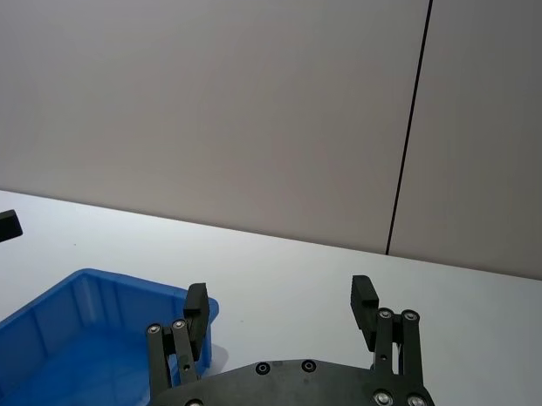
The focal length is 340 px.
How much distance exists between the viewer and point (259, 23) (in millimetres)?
500

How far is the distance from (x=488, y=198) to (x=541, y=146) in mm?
92

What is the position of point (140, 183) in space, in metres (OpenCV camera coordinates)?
(-0.257, -0.039, 0.676)

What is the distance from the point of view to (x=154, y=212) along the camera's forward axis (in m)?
0.69

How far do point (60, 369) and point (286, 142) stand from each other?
1.370 feet

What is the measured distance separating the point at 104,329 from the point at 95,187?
1.325 feet

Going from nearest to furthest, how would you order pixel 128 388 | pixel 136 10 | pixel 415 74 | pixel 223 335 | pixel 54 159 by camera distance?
pixel 128 388 → pixel 223 335 → pixel 415 74 → pixel 136 10 → pixel 54 159

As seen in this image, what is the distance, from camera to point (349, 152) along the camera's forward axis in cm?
53.4

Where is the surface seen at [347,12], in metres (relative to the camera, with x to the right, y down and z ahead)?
(0.104, -0.259, 0.462)

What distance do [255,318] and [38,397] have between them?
230mm

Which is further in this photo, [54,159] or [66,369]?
[54,159]

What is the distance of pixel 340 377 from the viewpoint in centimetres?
9.7

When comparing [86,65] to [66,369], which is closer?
[66,369]

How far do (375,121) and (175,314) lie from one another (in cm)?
37.7

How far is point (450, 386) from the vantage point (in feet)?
1.15

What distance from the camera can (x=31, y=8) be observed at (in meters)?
0.59

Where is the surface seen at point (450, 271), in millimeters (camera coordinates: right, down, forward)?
(279, 106, 531)

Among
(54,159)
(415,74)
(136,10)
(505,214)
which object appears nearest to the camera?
(415,74)

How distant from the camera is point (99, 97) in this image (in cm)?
62.5

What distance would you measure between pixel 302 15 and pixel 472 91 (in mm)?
254

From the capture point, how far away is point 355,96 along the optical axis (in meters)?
0.50

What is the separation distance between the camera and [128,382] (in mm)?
337

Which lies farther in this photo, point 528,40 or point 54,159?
point 54,159
